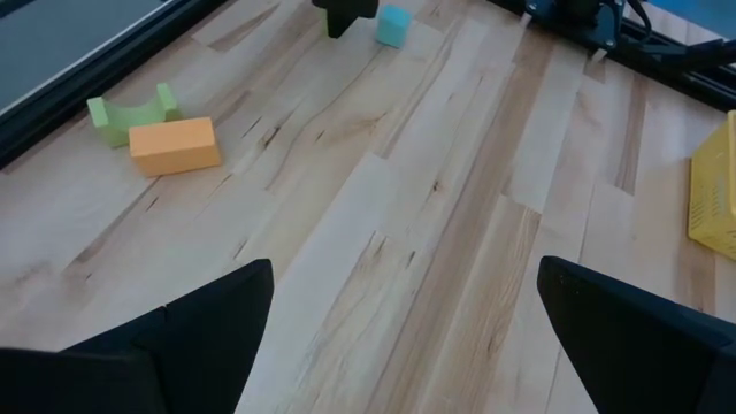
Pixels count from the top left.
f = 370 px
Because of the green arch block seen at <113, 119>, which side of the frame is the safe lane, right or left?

right

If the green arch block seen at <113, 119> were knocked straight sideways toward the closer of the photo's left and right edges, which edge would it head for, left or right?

left

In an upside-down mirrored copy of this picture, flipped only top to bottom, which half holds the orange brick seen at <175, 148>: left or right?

left

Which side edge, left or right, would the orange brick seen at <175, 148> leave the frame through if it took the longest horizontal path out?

right

